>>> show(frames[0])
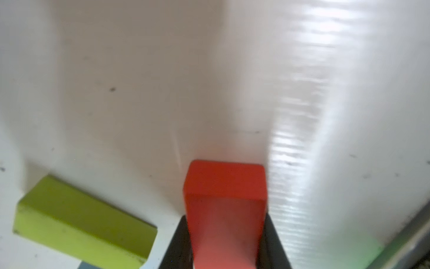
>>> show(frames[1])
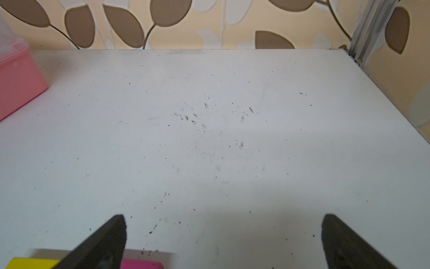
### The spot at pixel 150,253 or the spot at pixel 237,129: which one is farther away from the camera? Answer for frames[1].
the spot at pixel 237,129

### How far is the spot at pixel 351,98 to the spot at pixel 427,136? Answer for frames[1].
10.4 cm

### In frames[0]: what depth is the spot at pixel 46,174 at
9.9 cm

